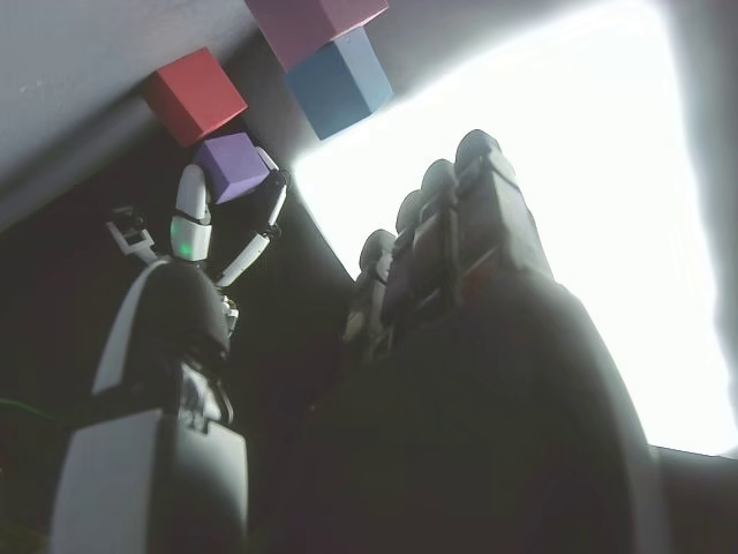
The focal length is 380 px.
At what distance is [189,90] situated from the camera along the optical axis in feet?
1.215

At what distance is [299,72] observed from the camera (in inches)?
10.77

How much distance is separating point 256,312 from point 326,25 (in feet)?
2.223

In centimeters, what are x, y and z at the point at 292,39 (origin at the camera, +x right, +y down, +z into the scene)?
(-7.1, -17.6, 26.1)

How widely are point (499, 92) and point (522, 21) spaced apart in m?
0.071

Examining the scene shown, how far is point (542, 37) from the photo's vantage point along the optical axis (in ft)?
1.269

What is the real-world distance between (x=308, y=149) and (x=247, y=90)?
12.2cm

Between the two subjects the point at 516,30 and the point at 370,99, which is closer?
the point at 370,99

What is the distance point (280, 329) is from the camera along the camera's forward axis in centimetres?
84.7

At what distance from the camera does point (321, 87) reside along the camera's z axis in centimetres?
27.5

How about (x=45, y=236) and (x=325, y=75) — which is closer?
(x=325, y=75)

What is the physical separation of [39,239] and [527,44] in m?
0.890

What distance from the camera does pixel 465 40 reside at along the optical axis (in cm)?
41.5

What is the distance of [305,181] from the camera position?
0.665 meters

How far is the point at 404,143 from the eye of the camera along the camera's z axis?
531 mm

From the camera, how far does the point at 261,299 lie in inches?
32.66

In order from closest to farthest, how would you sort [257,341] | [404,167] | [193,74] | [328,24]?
[328,24] → [193,74] → [404,167] → [257,341]

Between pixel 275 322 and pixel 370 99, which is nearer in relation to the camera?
pixel 370 99

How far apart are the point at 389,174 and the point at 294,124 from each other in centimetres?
16.9

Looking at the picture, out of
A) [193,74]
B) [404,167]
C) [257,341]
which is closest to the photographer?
[193,74]

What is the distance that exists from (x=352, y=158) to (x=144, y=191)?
1.481 feet

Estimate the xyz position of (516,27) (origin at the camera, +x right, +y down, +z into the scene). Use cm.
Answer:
(12.5, -27.7, 38.9)

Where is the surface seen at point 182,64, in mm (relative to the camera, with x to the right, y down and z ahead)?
(-206, -224, 365)
